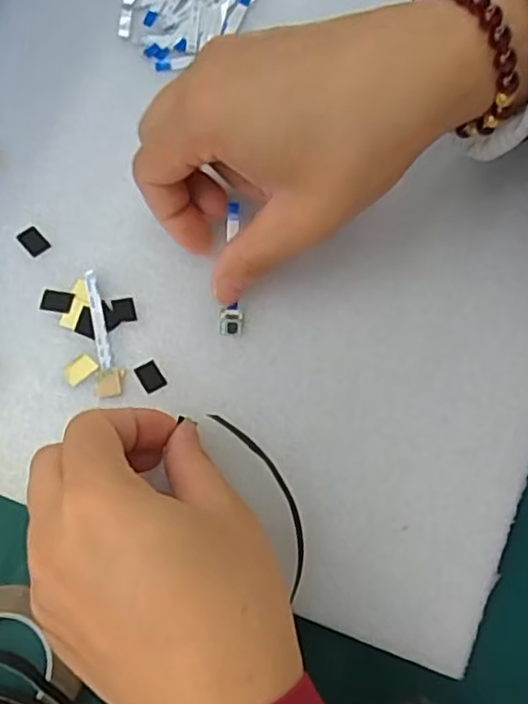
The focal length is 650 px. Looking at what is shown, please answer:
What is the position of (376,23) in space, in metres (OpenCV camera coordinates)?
(0.040, -0.116, 0.242)

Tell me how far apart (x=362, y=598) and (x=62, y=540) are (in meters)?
0.129

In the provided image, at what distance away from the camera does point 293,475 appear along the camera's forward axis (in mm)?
275

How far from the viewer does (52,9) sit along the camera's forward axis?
35.0 cm

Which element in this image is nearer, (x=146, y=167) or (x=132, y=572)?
(x=132, y=572)

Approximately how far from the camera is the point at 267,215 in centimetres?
26.5

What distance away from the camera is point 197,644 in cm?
18.3

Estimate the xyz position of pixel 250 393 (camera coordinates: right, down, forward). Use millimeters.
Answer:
(-6, 19, 287)

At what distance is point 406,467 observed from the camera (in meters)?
0.278

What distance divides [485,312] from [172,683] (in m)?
0.212

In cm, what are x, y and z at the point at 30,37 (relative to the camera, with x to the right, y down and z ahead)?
(-11.9, -15.9, 34.7)

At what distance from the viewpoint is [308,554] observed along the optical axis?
265 mm

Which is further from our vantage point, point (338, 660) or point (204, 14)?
point (204, 14)

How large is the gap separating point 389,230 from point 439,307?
0.044 meters

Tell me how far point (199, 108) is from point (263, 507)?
0.512 feet

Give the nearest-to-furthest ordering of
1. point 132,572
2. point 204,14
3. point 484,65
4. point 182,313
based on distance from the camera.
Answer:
1. point 132,572
2. point 484,65
3. point 182,313
4. point 204,14

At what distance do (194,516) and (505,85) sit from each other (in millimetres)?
184

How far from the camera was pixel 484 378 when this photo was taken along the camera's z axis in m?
0.289

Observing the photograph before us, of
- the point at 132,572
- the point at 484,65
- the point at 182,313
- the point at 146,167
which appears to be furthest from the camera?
the point at 182,313

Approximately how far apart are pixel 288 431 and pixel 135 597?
113mm

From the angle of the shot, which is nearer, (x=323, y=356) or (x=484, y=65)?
(x=484, y=65)

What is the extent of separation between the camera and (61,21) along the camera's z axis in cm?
34.8

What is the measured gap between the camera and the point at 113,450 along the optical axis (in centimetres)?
22.1
